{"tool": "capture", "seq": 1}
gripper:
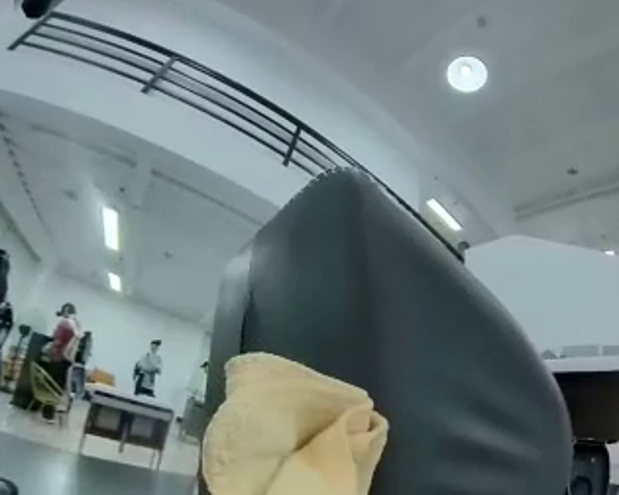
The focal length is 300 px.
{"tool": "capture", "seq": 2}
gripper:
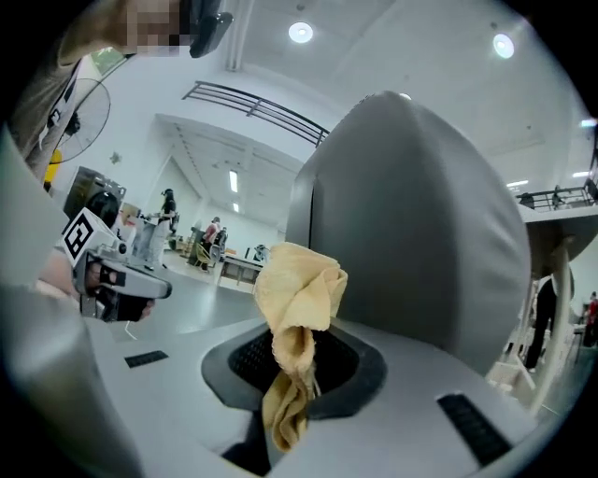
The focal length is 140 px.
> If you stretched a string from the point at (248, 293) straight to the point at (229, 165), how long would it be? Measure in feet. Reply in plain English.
The straight-line distance between the point at (248, 293) and the point at (229, 165) is 10.5 ft.
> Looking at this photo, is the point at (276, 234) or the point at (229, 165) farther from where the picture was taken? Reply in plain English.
Between the point at (276, 234) and the point at (229, 165), the object deeper in the scene is the point at (276, 234).
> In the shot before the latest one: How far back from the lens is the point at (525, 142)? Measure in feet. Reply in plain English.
The z-distance from the camera to the point at (525, 142) is 17.0 ft.
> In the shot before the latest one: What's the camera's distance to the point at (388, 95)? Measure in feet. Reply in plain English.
The point at (388, 95) appears at a camera distance of 15.5 ft.
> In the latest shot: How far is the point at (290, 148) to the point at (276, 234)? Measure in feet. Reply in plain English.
From the point at (290, 148) to the point at (276, 234) it is 17.0 ft.
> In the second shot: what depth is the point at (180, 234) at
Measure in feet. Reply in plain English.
As far as I can tell, the point at (180, 234) is 16.0 ft from the camera.
